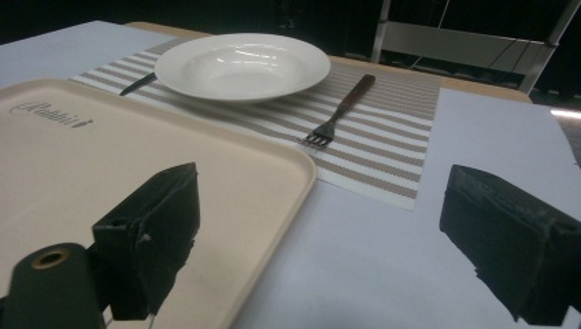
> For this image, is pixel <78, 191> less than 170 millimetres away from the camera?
nope
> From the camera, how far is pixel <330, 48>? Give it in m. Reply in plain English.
Pixel <330, 48> has a depth from the camera of 1.844 metres.
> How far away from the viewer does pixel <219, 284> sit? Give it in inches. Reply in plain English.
In this image, the depth of pixel <219, 284> is roughly 7.0 inches.
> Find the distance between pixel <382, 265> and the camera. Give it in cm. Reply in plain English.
The estimated depth of pixel <382, 265> from the camera is 19.4 centimetres.
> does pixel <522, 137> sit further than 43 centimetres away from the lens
nope
